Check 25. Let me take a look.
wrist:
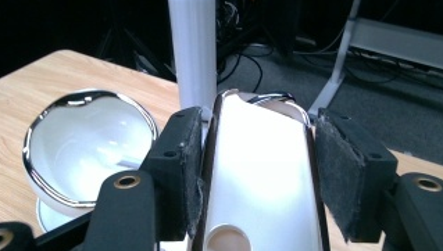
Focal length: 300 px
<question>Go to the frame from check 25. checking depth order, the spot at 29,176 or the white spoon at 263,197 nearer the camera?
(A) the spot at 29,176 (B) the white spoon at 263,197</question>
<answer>B</answer>
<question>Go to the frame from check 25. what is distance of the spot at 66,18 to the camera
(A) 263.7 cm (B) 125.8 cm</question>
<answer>B</answer>
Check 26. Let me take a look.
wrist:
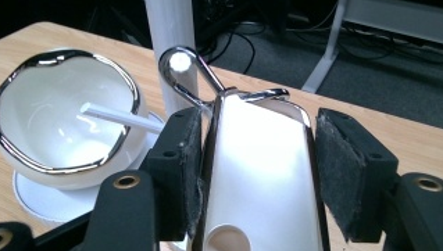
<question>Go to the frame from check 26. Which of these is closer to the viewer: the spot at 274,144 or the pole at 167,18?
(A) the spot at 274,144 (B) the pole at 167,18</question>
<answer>A</answer>
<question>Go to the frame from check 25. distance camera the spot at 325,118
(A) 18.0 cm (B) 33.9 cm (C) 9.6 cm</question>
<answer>C</answer>
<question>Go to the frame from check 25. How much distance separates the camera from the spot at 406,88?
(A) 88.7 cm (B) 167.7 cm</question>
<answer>B</answer>
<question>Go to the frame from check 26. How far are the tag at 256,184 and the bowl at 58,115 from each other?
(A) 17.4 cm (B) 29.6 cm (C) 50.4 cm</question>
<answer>B</answer>
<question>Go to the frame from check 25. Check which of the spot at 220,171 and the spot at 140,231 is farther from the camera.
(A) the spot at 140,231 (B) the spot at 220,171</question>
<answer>B</answer>
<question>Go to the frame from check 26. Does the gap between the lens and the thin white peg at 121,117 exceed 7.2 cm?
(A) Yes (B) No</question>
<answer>A</answer>
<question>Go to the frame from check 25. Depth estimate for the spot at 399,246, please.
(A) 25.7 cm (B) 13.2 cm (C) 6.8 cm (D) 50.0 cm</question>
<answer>C</answer>
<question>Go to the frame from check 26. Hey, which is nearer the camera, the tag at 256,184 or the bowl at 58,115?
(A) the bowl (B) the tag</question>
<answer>B</answer>
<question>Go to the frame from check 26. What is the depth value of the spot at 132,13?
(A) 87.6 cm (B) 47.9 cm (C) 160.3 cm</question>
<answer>C</answer>
